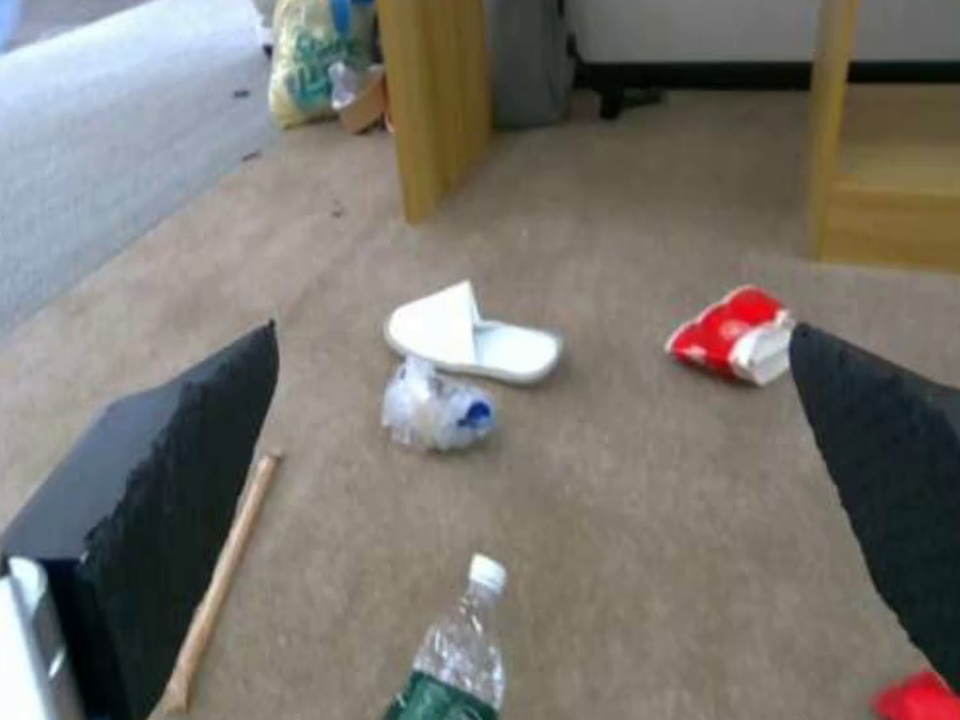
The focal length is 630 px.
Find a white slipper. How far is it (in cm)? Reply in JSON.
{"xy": [439, 328], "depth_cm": 87.1}
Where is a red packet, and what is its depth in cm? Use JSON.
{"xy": [737, 339], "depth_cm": 75.9}
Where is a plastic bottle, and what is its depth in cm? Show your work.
Pixel: (443, 718)
Edges: (422, 647), (504, 689)
Size in the image = √((504 − 422)² + (689 − 647)²) = 92 px
Physical size ≈ 8.0 cm
Depth = focal length × physical size ÷ size in the image = 630 × 8.0 ÷ 92 = 54.8 cm
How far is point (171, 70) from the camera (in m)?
2.340
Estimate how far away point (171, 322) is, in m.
1.033
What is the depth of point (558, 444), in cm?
73.2
